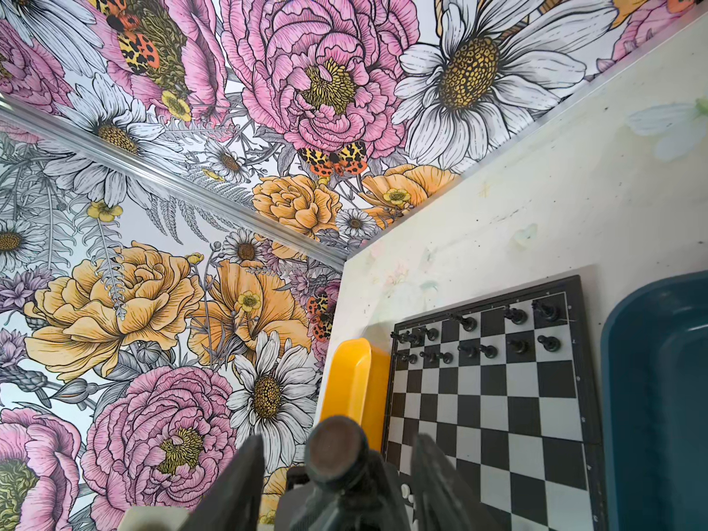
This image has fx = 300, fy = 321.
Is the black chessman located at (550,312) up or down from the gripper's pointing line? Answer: down
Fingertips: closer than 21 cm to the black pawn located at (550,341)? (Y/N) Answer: N.
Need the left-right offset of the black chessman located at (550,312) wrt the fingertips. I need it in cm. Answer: 24.3 right
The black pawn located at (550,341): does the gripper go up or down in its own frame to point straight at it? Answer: down
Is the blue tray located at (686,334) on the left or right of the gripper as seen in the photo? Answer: right
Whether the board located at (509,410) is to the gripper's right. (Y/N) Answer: Y.
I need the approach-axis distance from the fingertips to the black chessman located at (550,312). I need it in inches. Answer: 8.6
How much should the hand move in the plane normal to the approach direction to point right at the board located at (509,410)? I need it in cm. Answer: 20.2 right; 19.1 down
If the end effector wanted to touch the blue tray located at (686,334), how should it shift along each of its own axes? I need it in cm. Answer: 29.6 right; 6.1 down; 14.0 forward
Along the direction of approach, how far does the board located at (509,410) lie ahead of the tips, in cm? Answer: 18.0
